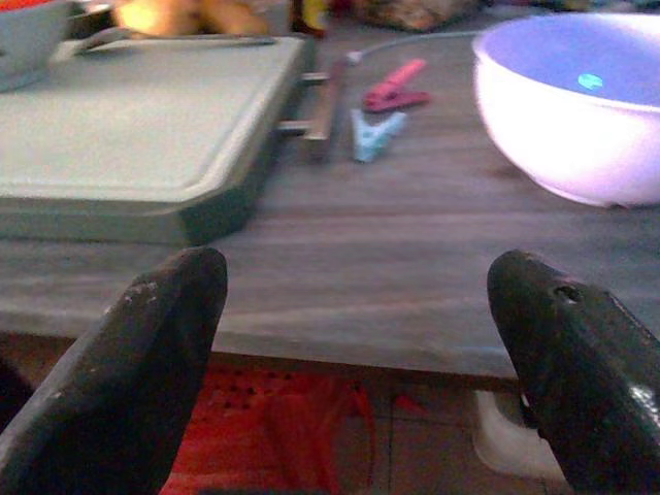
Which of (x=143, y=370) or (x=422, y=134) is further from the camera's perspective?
(x=422, y=134)

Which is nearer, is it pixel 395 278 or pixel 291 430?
pixel 395 278

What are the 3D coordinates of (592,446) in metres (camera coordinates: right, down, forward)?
(0.039, 0.030, 0.063)

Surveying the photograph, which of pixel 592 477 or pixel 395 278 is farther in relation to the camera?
pixel 395 278

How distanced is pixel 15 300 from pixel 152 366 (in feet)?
0.484

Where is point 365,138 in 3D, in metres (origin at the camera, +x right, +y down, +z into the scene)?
(0.018, -0.062, 0.239)

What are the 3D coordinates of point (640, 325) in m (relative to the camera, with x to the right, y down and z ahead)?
(0.048, 0.012, 0.066)

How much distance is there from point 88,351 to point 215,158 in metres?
0.160

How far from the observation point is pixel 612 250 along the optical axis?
0.174 metres

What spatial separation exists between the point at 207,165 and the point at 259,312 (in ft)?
0.276

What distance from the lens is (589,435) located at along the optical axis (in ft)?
0.208

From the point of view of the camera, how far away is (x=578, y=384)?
0.065 meters

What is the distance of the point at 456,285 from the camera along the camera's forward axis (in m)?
0.163

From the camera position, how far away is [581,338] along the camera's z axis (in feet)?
0.212

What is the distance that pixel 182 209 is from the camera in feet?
0.572

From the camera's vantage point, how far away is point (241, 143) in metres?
0.217

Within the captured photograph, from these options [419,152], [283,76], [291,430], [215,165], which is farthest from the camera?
[291,430]

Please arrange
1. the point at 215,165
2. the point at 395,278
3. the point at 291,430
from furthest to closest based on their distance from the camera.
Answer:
the point at 291,430 → the point at 215,165 → the point at 395,278

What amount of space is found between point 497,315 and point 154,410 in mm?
72

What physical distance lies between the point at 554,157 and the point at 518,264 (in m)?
0.109

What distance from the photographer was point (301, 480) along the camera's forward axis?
1.494ft

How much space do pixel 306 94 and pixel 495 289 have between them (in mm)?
252

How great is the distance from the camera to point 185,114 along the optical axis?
0.823ft
